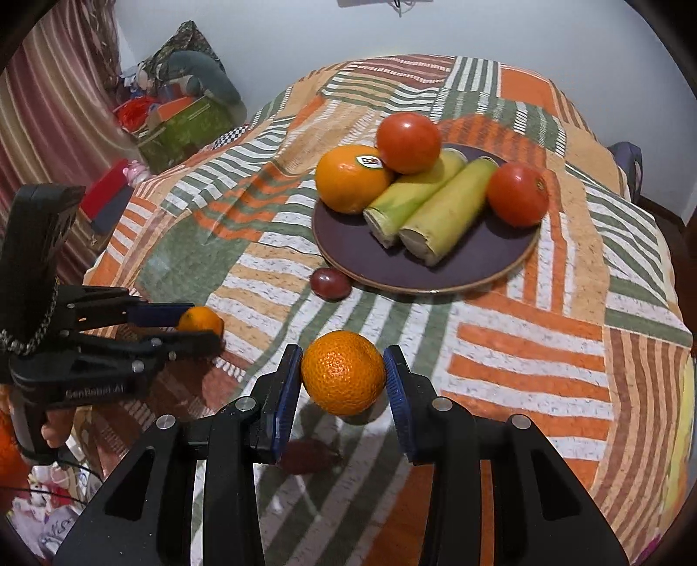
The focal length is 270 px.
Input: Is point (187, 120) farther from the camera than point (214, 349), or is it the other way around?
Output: Point (187, 120), by depth.
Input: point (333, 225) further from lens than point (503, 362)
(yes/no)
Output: yes
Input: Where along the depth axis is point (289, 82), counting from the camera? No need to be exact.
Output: I'd say 110 centimeters.
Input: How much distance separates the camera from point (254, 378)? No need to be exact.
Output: The depth is 15 centimeters.
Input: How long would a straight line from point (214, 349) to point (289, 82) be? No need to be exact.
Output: Roughly 148 centimeters in a straight line.
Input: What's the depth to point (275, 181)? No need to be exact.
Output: That's 30 centimeters.
